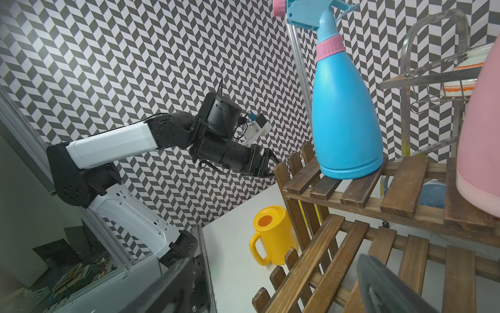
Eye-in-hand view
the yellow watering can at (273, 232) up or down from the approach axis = down
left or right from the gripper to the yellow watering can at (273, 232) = right
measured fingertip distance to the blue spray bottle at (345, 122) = 0.16 metres
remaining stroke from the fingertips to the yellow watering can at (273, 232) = 0.25 metres
